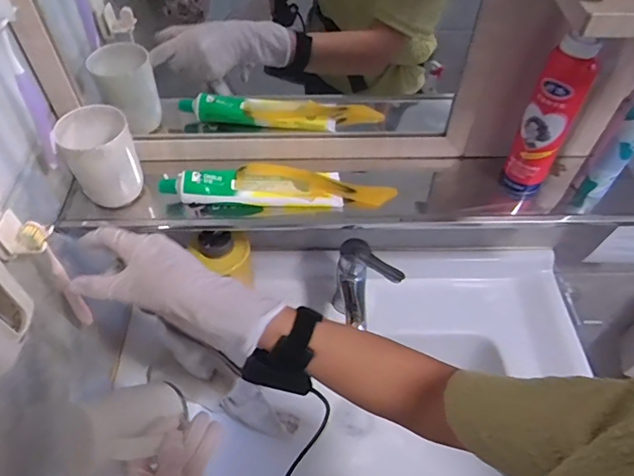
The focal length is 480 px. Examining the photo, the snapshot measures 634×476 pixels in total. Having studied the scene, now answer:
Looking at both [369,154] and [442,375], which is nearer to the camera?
[442,375]

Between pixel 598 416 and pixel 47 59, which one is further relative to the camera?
pixel 47 59

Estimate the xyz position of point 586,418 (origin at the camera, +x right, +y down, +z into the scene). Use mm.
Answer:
(172, 115, 309)

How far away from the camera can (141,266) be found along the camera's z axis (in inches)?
17.33

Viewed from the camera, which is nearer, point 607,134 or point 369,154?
point 607,134

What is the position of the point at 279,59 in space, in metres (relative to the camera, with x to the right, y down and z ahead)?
(-0.058, -0.275, 0.747)

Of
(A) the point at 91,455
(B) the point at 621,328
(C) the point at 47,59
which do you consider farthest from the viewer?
(B) the point at 621,328

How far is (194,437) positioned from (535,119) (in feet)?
1.550

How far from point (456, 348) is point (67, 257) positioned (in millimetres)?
597

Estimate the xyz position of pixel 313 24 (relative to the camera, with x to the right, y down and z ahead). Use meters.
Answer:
(-0.009, -0.483, 1.093)

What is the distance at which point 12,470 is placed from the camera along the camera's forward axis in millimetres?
467

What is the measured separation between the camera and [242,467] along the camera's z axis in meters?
0.683

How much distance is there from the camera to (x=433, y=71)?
198.6 cm

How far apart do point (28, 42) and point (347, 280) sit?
0.481 meters

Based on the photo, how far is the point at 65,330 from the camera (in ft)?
1.875

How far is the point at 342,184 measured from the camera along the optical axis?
568 mm

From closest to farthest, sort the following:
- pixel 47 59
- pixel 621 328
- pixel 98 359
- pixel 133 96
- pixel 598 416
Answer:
pixel 598 416 → pixel 47 59 → pixel 133 96 → pixel 98 359 → pixel 621 328

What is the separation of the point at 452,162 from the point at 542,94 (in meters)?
0.145

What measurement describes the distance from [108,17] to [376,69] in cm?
45.7

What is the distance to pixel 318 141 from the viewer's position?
0.594 meters

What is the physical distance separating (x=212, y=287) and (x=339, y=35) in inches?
20.00

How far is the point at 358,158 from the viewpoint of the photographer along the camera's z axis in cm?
61.9

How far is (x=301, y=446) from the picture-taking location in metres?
0.784
